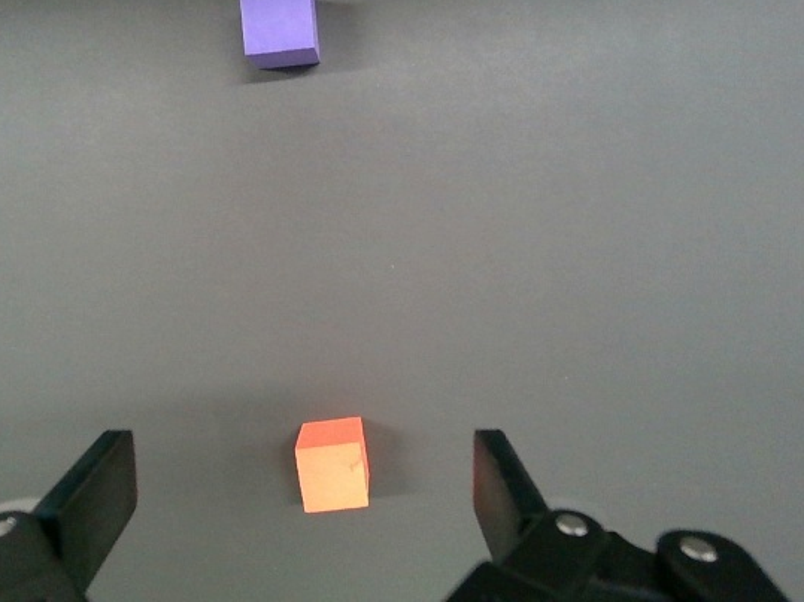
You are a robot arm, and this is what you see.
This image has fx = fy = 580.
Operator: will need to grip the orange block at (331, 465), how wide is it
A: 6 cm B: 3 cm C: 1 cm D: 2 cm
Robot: A: 6 cm
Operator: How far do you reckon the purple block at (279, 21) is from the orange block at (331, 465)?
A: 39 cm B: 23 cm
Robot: A: 39 cm
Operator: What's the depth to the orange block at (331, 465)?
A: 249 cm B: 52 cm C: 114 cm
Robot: B: 52 cm
